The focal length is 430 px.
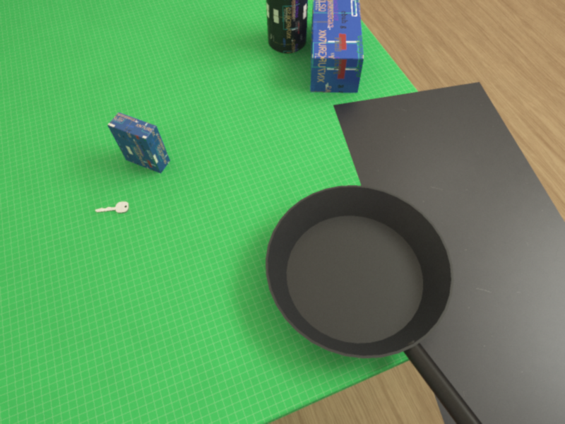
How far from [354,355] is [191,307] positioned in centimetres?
22.2

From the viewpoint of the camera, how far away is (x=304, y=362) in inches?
21.12

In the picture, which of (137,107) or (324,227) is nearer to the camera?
(324,227)

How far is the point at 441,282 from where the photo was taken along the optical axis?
55.5cm

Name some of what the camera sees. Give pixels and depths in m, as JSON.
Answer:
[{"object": "pan", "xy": [365, 279], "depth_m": 0.587}, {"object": "box", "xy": [336, 46], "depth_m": 0.721}]

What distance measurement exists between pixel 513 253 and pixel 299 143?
360mm

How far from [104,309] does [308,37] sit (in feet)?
2.035

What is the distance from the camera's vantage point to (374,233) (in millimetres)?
622

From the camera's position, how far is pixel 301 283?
1.919 feet

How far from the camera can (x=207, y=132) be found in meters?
0.729

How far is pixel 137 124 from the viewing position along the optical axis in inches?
24.74

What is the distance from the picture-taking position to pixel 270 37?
2.650 ft

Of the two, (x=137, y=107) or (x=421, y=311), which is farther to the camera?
(x=137, y=107)

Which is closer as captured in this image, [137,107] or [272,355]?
[272,355]

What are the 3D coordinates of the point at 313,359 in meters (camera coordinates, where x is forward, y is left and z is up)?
(0.538, -0.038, -0.184)

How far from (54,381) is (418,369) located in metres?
0.438

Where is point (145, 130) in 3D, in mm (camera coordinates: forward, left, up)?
(622, 197, 118)

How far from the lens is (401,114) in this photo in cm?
74.2
